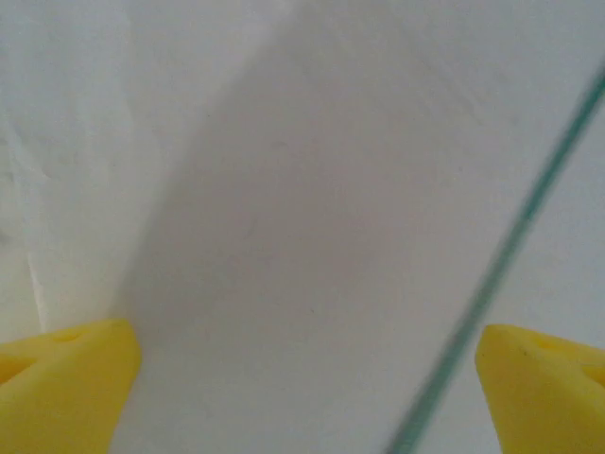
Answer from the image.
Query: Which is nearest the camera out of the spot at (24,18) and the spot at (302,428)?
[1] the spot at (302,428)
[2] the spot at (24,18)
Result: [2] the spot at (24,18)
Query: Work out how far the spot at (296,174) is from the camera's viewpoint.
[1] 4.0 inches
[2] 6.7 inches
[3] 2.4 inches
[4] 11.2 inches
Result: [1] 4.0 inches
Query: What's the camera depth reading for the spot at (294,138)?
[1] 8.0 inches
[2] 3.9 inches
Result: [2] 3.9 inches
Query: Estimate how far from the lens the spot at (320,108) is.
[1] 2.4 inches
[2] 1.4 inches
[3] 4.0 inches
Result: [3] 4.0 inches
